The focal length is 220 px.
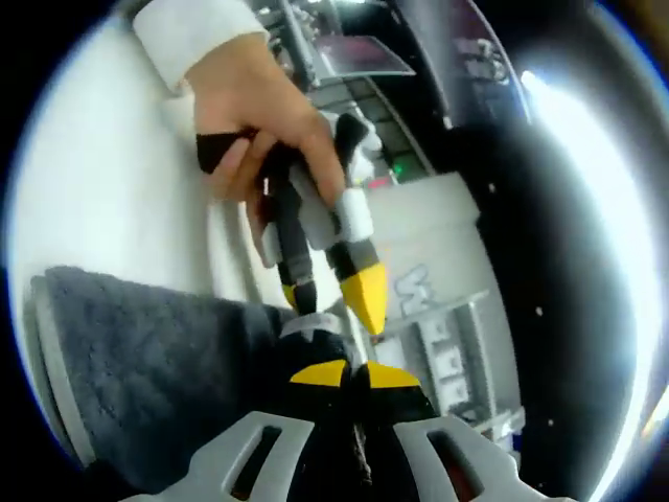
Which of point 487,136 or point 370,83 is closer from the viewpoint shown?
point 487,136

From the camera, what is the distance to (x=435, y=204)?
2.714 meters

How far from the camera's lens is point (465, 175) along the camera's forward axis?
9.144 ft

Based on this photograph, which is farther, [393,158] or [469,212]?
[393,158]

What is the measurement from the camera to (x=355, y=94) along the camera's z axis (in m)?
4.212

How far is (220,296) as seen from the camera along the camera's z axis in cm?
13.7

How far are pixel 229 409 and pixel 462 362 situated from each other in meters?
2.993

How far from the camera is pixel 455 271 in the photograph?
269.8 cm

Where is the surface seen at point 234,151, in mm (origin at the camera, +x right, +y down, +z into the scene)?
(-82, -79, 132)

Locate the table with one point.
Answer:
(124, 188)

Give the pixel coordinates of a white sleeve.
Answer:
[193,27]

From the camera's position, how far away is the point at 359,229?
0.138 meters

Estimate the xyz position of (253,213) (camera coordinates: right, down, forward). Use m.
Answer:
(-0.080, -0.040, 0.174)

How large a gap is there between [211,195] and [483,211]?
10.592 feet

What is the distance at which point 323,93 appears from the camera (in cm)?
431.7

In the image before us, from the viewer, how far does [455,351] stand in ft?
6.063

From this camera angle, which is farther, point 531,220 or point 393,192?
point 393,192

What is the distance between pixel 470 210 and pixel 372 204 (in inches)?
53.46

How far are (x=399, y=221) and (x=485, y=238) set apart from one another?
1304mm

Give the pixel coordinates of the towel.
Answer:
(146,344)
